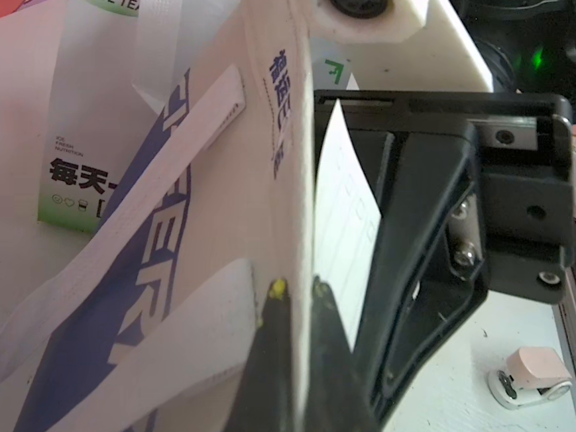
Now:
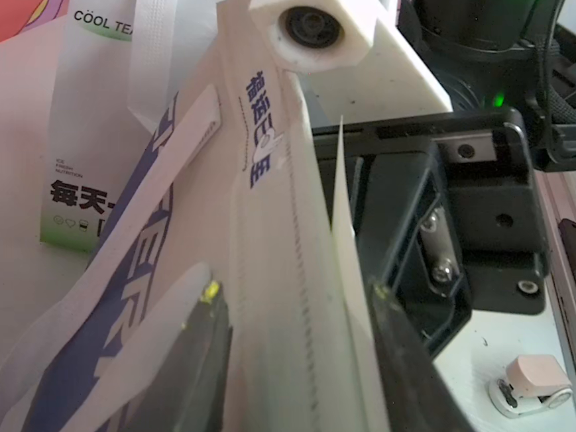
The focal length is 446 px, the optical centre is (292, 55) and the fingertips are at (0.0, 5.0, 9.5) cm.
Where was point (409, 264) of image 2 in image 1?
[435, 250]
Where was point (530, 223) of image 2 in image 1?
[563, 218]
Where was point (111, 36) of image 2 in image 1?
[116, 11]
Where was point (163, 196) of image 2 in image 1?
[178, 179]
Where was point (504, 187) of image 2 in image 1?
[541, 179]
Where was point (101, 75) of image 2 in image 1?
[105, 51]
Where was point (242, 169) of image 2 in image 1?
[270, 155]
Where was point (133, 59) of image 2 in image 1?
[139, 36]
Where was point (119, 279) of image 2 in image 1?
[129, 262]
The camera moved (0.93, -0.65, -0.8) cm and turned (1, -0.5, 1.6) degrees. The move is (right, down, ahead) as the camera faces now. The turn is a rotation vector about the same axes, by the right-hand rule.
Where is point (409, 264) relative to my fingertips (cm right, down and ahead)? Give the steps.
Same point in image 1: (435, 250)
Lens distortion: small
With the camera's turn undone = (435, 250) rotated by (-1, 0.5, -1.6) degrees = (446, 256)
Parallax in x = 446 - 409 = 37 px
Pixels from centre = 446 - 292 = 154 px
Depth = (focal length * move right - pixels from centre * move ahead) / parallax = (446 * 0.93 - 154 * (-0.8)) / 37 = (414.78 - (-123.2)) / 37 = 537.98 / 37 = 14.5 cm
Right of the camera: about 3.8 cm
Down from the camera: about 6.4 cm
From the fingertips = (right, down, depth) - fingertips = (3.8, 6.4, 14.5) - (0.0, 5.0, 9.5) = (3.8, 1.4, 5.0) cm
Between the fingers? no
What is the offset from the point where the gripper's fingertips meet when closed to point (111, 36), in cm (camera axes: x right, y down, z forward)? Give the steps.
Same point in image 1: (116, 11)
Lens distortion: small, but non-square pixels can throw off triangulation
Depth: about 30.4 cm
Right of the camera = (x - centre x) * depth / focal length = (111 - 292) * 30.4 / 446 = -12.3 cm
Down from the camera = (y - centre y) * depth / focal length = (36 - 55) * 30.4 / 446 = -1.3 cm
From the fingertips = (right, down, depth) - fingertips = (-12.3, -1.3, 30.4) - (0.0, 5.0, 9.5) = (-12.3, -6.3, 20.9) cm
Between the fingers? no
